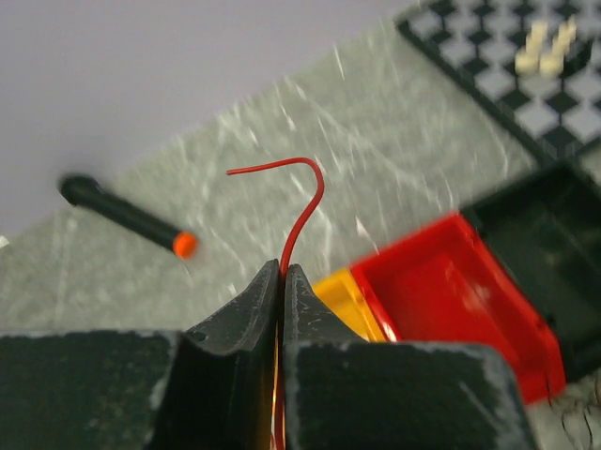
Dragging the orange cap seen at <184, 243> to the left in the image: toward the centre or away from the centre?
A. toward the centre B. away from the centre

B. away from the centre

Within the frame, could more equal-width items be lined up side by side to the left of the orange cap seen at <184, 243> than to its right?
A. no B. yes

A. no

